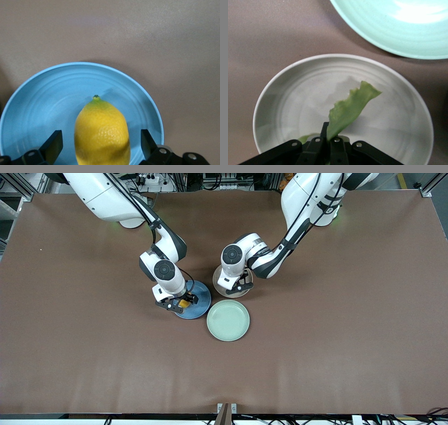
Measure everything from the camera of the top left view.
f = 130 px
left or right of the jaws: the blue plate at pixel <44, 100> Left.
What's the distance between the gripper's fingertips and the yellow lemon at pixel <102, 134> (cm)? 4.7 centimeters.
